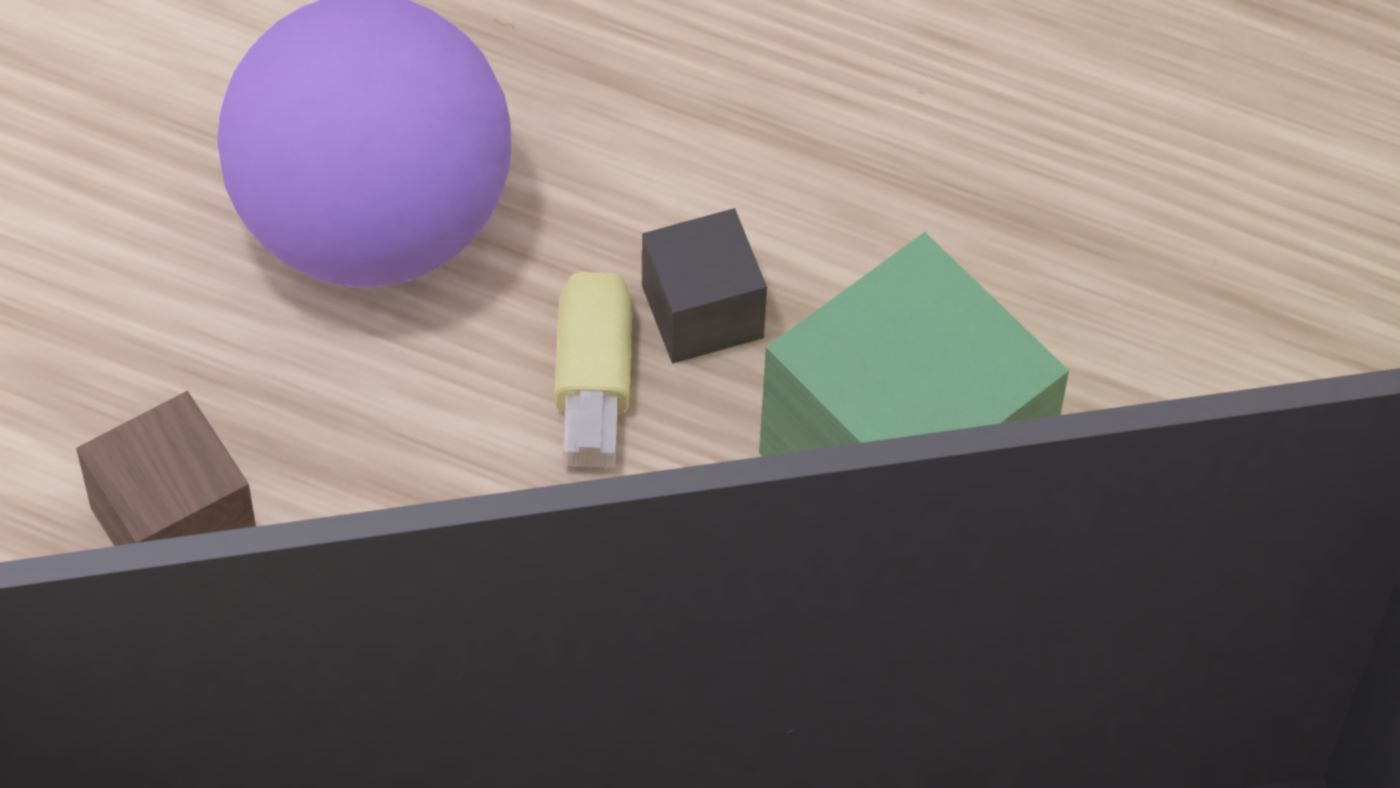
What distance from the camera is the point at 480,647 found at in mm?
719

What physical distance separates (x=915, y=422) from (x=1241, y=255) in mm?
119

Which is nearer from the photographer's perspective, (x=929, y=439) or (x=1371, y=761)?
(x=929, y=439)

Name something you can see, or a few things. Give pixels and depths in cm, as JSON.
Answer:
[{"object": "ball", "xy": [364, 141], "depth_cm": 84.9}]

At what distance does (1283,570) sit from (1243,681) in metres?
0.048

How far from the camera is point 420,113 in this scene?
853mm

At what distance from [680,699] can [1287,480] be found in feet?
0.413

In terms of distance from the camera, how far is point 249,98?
86.0cm

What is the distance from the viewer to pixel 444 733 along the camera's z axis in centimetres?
74.8

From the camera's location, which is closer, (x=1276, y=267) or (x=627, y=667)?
(x=627, y=667)

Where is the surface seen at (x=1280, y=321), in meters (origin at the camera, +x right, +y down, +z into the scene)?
(0.135, -0.017, 0.902)

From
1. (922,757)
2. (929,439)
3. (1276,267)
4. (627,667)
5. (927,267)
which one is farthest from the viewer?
(1276,267)

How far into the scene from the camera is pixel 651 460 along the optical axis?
0.880 meters

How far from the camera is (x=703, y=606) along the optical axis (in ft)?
2.363

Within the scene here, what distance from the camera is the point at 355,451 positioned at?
34.62 inches

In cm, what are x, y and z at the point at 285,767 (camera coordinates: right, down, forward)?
(-8.0, 7.2, 74.9)

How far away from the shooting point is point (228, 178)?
0.870 meters
